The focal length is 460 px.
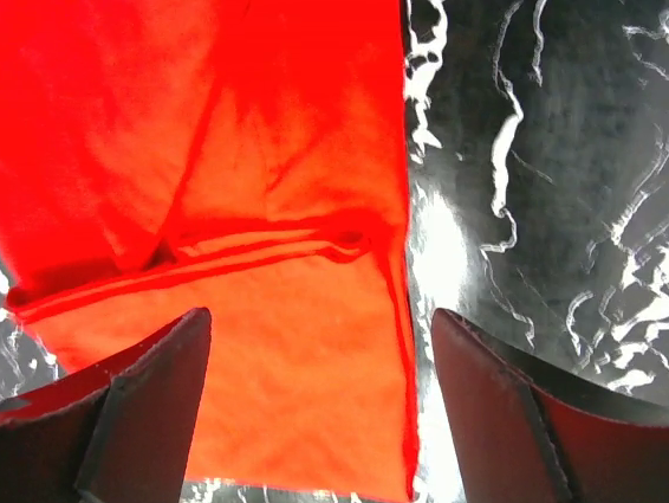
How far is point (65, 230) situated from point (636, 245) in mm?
311

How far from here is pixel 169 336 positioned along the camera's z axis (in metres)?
0.112

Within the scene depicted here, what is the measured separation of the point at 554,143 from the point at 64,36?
0.786 ft

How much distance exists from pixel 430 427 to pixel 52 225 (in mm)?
272

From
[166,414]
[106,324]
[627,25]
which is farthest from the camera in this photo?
[106,324]

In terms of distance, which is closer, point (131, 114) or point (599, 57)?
point (599, 57)

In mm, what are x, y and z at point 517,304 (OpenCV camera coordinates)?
(100, 29, 256)

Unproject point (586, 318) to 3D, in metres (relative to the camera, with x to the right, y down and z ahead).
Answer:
(0.137, 0.037, 0.251)

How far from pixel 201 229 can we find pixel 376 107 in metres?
0.117

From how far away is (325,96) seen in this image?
21.9cm

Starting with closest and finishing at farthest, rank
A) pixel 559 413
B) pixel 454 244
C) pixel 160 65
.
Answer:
pixel 559 413 → pixel 160 65 → pixel 454 244

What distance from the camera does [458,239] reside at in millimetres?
245

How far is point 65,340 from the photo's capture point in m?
0.286

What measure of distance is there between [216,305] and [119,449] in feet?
0.633

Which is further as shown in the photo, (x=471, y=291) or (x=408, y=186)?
(x=471, y=291)

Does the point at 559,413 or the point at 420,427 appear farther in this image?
the point at 420,427

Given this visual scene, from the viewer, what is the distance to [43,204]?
0.872 feet

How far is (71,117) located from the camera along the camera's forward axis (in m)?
0.239

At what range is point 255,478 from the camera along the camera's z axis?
0.341 meters

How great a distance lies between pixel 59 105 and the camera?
0.778 feet

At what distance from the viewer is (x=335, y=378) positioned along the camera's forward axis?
28.3 centimetres

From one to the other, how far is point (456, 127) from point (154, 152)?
155 millimetres

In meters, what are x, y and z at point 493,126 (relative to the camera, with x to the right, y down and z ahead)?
(0.073, -0.058, 0.215)
